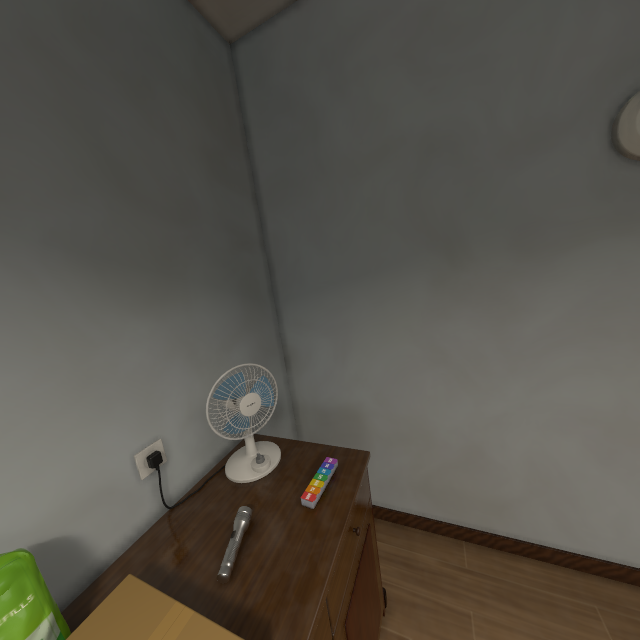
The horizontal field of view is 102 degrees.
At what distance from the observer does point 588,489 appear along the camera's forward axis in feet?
3.490

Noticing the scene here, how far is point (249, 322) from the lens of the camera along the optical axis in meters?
1.270

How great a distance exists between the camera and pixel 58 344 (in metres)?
0.626

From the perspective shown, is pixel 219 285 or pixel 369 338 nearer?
pixel 219 285

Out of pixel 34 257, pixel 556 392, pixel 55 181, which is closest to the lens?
pixel 34 257

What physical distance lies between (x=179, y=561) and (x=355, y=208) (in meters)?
1.360

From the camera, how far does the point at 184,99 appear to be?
1.000 m

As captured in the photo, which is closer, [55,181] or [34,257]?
[34,257]

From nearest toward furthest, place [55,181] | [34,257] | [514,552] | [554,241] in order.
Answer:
[34,257] → [55,181] → [554,241] → [514,552]

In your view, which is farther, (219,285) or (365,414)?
(365,414)

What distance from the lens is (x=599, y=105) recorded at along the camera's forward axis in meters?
0.827

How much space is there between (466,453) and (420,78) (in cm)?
162.1

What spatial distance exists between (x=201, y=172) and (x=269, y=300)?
658mm

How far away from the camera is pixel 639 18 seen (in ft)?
2.491

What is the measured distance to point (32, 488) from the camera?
57.3cm

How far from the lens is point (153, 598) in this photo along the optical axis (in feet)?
1.672

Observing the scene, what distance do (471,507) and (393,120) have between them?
5.983 ft

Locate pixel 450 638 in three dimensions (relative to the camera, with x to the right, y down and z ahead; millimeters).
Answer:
(503, 1227, 989)

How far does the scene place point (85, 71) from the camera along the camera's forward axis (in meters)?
0.710

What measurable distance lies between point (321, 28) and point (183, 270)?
117.9 centimetres

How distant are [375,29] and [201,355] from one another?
1.458 m

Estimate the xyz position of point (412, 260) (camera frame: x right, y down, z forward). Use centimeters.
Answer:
(41.1, -26.5, 114.2)

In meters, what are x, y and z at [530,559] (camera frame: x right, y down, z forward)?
(0.985, 1.120, 1.201)
